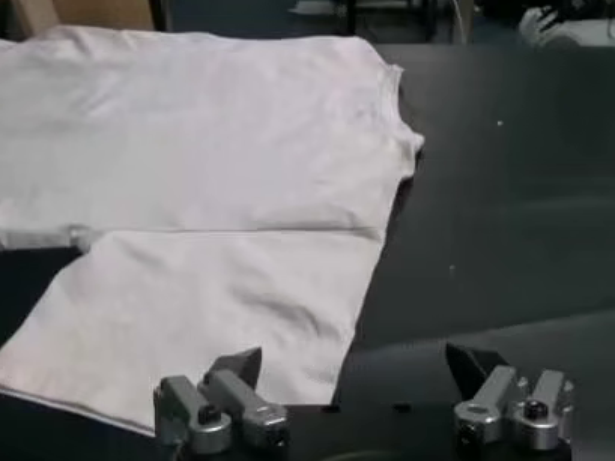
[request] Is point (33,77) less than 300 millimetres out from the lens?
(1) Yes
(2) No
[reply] 2
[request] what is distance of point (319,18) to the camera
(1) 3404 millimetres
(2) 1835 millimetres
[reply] 1
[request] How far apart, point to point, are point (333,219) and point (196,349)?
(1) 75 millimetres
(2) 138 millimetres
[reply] 2
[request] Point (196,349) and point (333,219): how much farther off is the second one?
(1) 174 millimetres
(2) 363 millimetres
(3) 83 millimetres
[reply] 3
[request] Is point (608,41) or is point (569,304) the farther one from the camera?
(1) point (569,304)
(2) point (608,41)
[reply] 2
